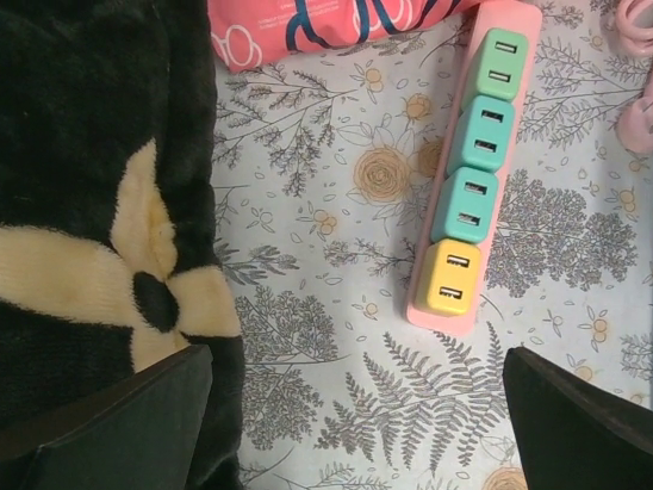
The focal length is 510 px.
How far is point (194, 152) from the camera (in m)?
0.255
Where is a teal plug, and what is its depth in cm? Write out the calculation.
Pixel: (466, 199)
Edge pixels: (458, 240), (473, 169)
Span in the image = √((473 − 458)² + (240 − 169)²) = 73 px
Actual span ≈ 4.1 cm
Distance from the camera = focal length × actual span / span in the image = 510 × 4.1 / 73 = 28.6 cm
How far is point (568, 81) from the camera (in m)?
0.372
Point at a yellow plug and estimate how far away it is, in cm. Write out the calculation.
Pixel: (453, 265)
Edge pixels: (440, 315), (458, 241)
Span in the image = √((458 − 440)² + (315 − 241)²) = 76 px
Actual span ≈ 4.2 cm
Distance from the camera = focal length × actual span / span in the image = 510 × 4.2 / 76 = 28.2 cm
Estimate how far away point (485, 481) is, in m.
0.349
